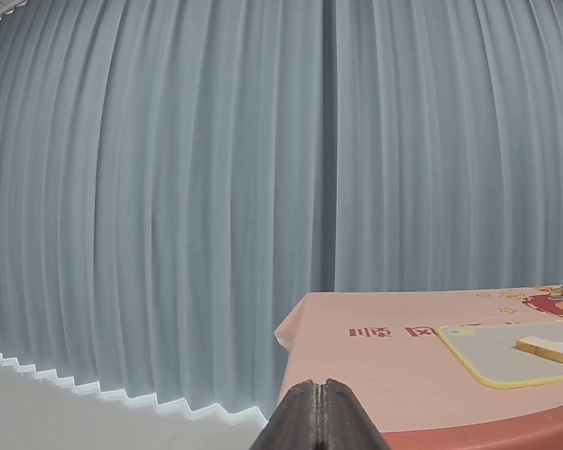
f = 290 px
The distance from the camera to the spot at pixel [117, 108] is 1.42m.
Relative to the camera, the spot at pixel [465, 68] sits at a depth of 1.20m.
The difference in camera distance, the spot at pixel [47, 255] minus the spot at pixel [400, 114], is 0.21m.
distance from the spot at pixel [117, 108] to the spot at pixel [465, 68] is roughly 1.82m
The spot at pixel [102, 53] sits 1.46m from the camera.
